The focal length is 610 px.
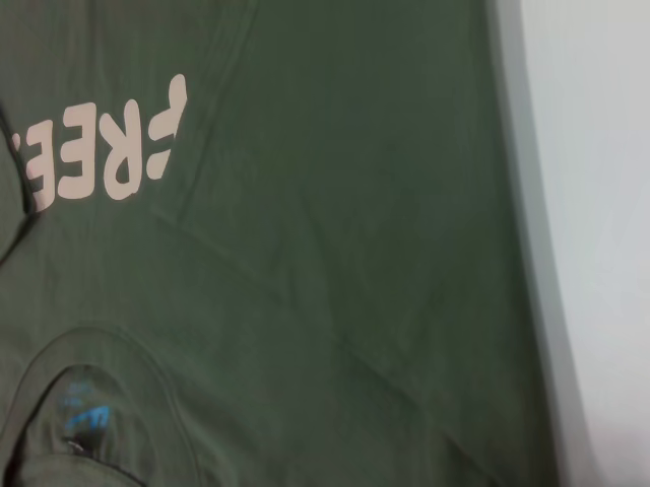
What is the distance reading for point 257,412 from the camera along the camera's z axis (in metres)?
0.26

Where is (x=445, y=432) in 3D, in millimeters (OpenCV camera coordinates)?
(38, 62, 205)

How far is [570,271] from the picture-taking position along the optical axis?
18.6 cm

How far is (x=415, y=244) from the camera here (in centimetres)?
21.7

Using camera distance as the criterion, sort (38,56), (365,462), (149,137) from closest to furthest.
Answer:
(365,462) < (149,137) < (38,56)

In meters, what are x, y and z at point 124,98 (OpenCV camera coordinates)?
(-0.108, -0.077, 0.326)

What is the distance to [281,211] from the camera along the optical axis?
25.5 cm

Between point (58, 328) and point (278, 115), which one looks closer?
point (278, 115)

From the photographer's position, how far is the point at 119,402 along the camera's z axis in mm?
309

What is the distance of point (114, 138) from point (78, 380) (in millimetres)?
130

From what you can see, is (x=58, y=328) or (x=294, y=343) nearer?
(x=294, y=343)

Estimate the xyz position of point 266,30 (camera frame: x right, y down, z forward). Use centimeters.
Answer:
(-2.8, -9.3, 26.8)

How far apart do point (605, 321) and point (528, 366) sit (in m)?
0.03

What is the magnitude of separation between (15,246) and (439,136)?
0.29 m

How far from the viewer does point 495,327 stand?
198 mm

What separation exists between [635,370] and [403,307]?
75 mm

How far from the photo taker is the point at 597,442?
0.18m

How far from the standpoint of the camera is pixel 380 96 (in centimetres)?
23.0

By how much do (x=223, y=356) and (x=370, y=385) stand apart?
0.08 m

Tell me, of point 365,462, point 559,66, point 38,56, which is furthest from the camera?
point 38,56

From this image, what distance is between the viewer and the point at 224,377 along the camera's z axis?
267mm

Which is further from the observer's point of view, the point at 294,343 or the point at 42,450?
the point at 42,450

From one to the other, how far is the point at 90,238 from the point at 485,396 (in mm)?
232
